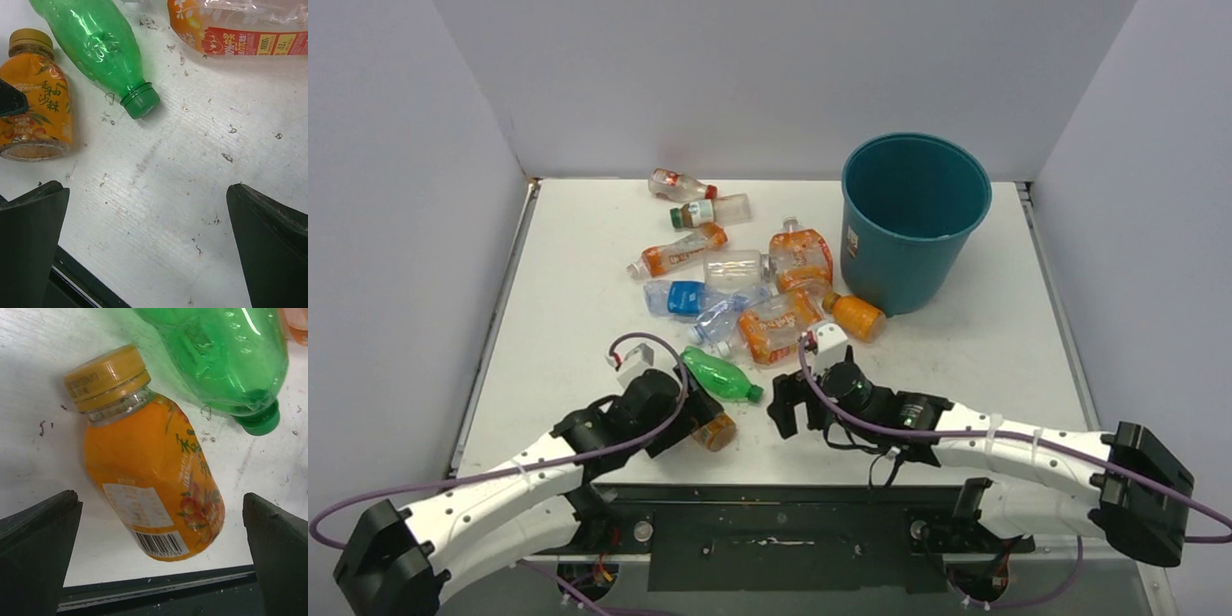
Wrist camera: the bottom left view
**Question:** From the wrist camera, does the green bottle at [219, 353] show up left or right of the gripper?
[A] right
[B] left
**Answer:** A

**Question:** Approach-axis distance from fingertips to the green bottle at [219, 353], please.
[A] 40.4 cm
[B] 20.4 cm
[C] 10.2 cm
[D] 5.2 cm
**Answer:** D

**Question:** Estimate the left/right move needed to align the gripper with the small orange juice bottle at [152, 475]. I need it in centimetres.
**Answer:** left: 0.3 cm

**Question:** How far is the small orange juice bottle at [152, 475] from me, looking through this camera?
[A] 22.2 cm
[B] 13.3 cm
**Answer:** B

